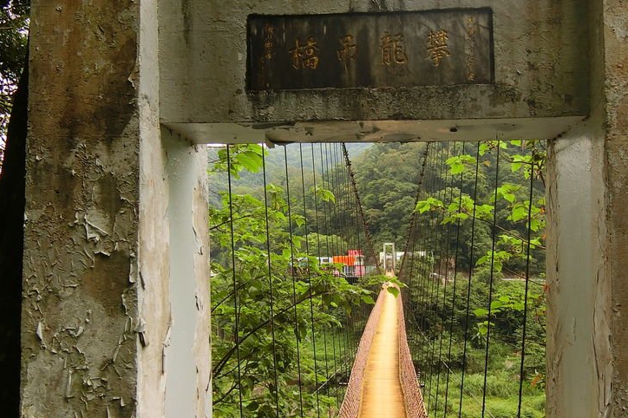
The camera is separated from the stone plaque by 2.39m.
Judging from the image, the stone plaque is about 1.06m long.
